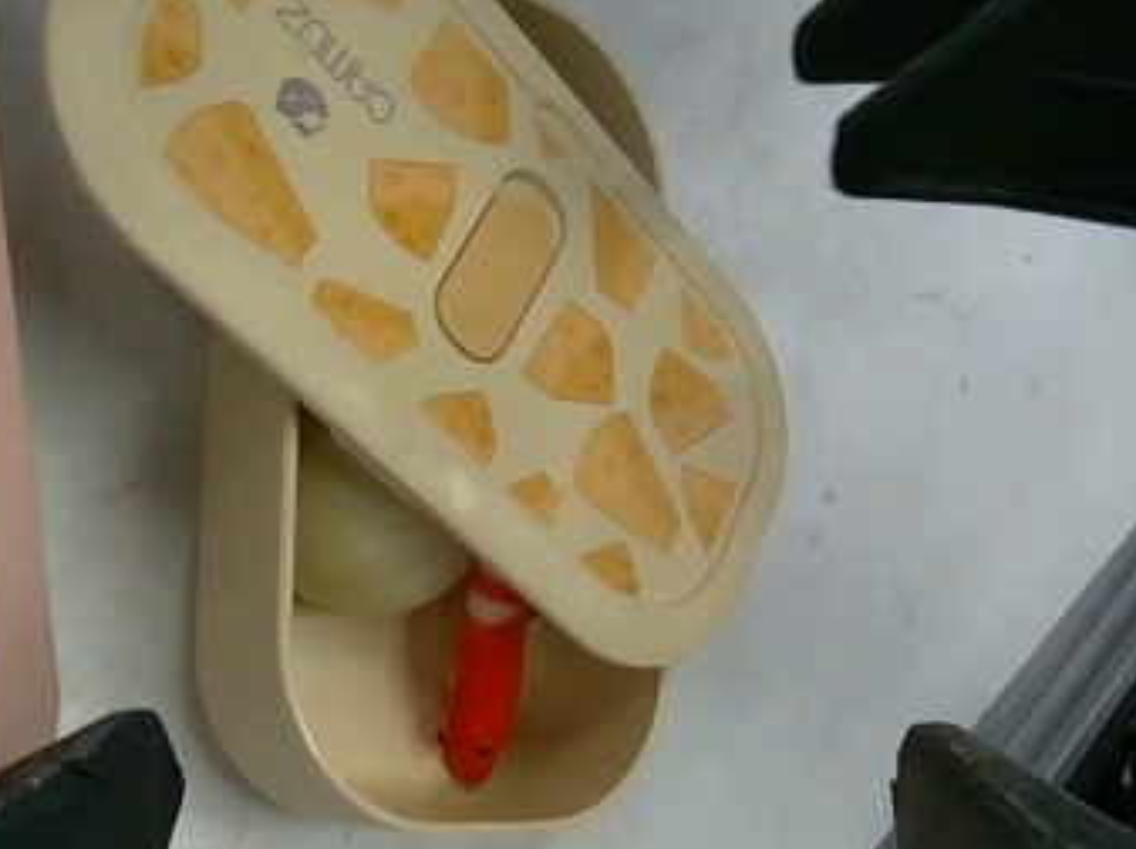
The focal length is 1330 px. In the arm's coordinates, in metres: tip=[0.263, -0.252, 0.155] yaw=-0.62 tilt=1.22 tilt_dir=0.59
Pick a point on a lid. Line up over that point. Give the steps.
Lid: pixel (311, 116)
Going straight down, the gripper lands at: (33, 788)
Offset right in the picture: about 0.018 m
Offset up in the picture: about 0.122 m
Picture right, in the arm's axes = (cos(yaw), sin(yaw)) = (cos(-0.62), sin(-0.62)) = (0.814, -0.581)
Picture up, in the arm's axes = (-sin(yaw), cos(yaw)) = (0.581, 0.814)
Move = offset right * picture right + offset up * picture up = 0.018 * (0.814, -0.581) + 0.122 * (0.581, 0.814) = (0.086, 0.089) m
Goal = tip + move = (0.263, -0.252) + (0.086, 0.089) = (0.349, -0.163) m
Length of the move = sqrt(0.086^2 + 0.089^2) = 0.124 m
Lined up before the move (within 0.02 m)? 0.124 >= 0.02, so no
